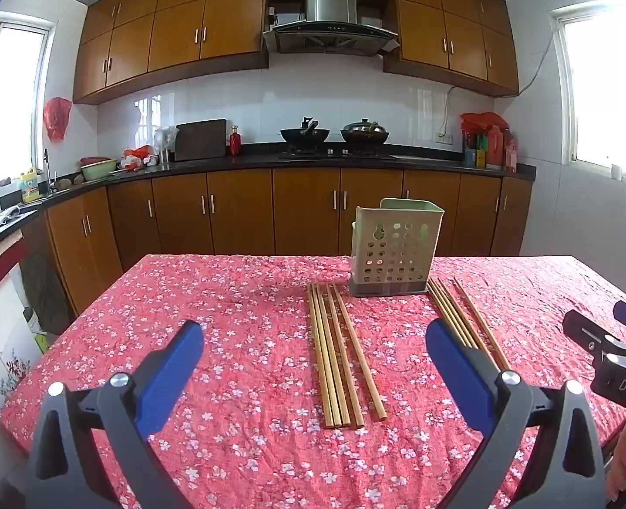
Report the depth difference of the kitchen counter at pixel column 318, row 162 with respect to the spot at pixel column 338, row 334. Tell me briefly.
107.8 cm more distance.
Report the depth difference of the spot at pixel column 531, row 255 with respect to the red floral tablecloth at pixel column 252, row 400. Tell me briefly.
134.1 cm more distance.
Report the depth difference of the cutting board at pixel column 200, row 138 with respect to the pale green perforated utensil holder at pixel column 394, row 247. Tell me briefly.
136.2 cm more distance.
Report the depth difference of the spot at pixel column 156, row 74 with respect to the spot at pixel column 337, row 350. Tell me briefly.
101.3 cm more distance.
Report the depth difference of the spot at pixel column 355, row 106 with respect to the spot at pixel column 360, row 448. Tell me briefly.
160.3 cm more distance.
